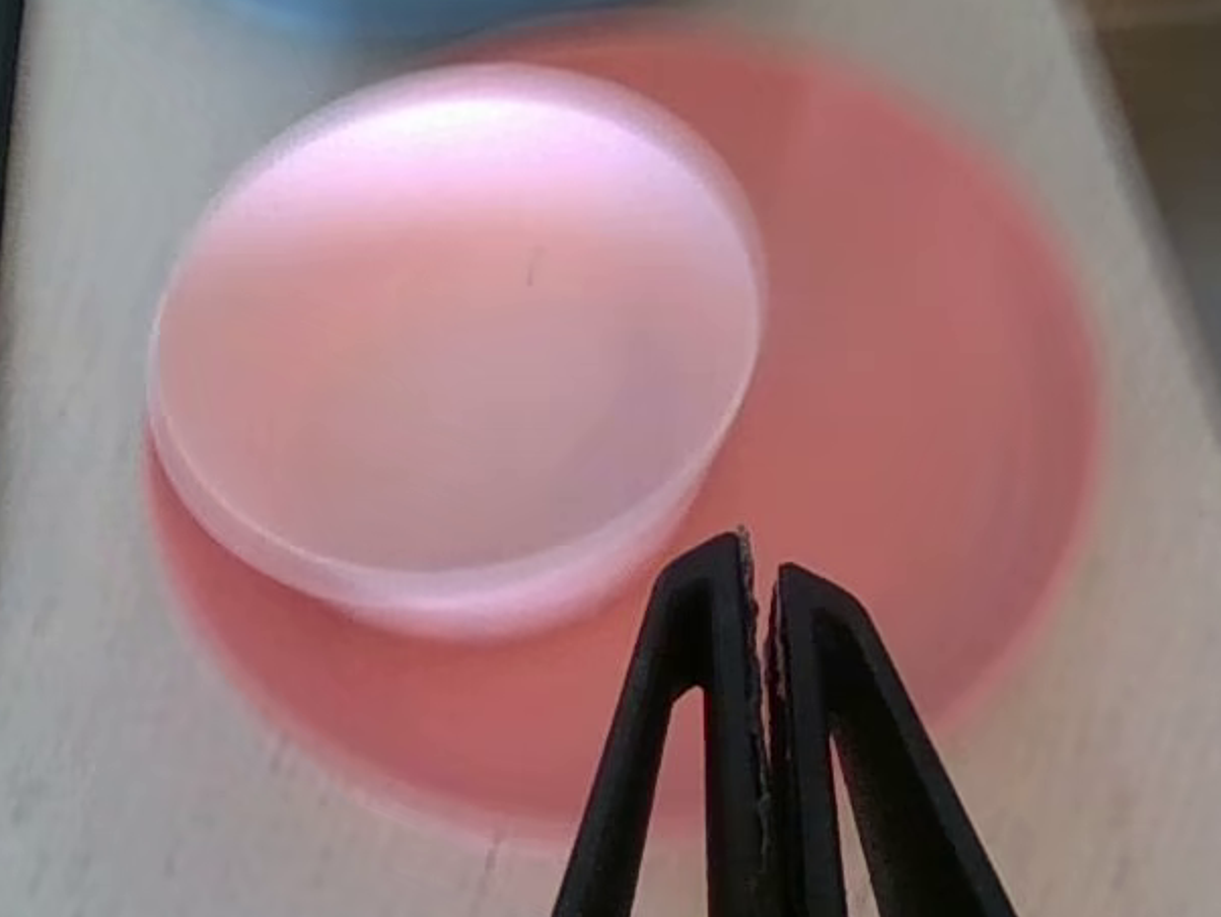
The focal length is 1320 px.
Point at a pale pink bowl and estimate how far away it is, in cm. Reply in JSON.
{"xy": [453, 331], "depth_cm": 31.5}
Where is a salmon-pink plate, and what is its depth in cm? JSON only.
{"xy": [919, 427], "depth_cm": 29.5}
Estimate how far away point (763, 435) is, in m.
0.30
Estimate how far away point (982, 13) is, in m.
0.36
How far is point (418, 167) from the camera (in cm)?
30.3
